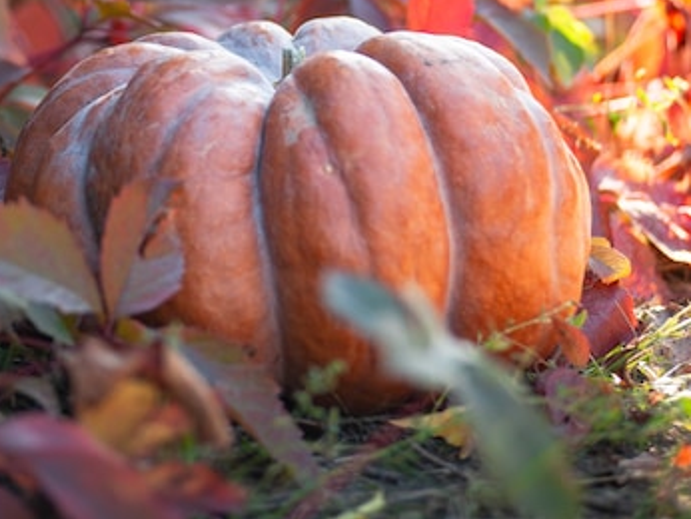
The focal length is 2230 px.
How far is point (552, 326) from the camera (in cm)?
113.7
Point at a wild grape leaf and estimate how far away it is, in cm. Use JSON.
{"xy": [86, 484], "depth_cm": 90.9}
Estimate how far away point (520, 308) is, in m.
1.12
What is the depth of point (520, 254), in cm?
111.8
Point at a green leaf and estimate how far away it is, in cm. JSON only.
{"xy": [470, 386], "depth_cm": 89.4}
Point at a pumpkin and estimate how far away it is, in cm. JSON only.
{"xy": [322, 184], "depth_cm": 108.8}
